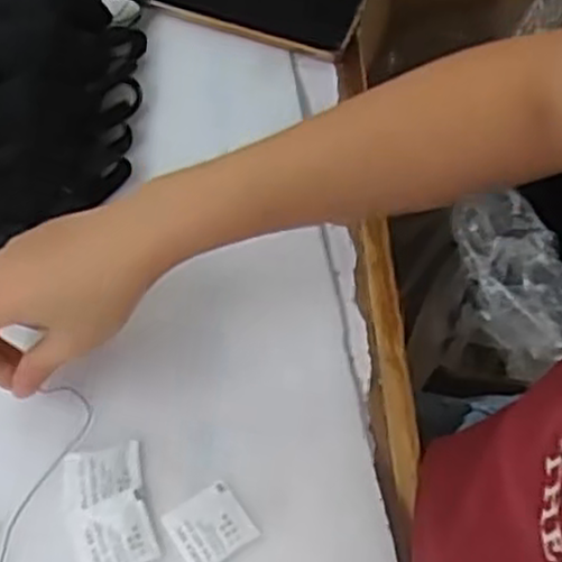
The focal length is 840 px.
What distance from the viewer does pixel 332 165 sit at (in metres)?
0.41

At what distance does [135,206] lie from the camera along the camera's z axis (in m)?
0.42

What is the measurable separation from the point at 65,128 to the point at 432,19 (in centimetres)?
71.4

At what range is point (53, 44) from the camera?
537 millimetres

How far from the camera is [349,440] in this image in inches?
18.93

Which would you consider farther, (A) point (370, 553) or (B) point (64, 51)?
(B) point (64, 51)

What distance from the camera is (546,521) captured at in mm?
280

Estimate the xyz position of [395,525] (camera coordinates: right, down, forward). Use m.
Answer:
(0.060, 0.130, 0.459)

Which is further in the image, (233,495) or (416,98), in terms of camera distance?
(233,495)

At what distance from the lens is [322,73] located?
2.016ft

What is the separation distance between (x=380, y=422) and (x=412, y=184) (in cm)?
14.7

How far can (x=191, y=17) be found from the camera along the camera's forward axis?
2.037 ft

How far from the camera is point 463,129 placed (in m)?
0.40

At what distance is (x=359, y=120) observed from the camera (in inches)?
16.10

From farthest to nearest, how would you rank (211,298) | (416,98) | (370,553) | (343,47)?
(343,47)
(211,298)
(370,553)
(416,98)

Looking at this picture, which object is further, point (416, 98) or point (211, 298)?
point (211, 298)

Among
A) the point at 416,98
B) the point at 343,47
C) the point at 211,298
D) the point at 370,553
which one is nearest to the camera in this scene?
the point at 416,98

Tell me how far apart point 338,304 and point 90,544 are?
199 millimetres

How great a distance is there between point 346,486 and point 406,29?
2.578 ft

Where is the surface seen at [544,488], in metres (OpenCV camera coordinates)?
(0.087, 0.068, 0.287)

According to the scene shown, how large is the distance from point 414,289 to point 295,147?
42.0cm

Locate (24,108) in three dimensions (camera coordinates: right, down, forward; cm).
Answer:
(-15.6, -10.5, 49.9)

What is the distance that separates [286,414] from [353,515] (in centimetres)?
6.8
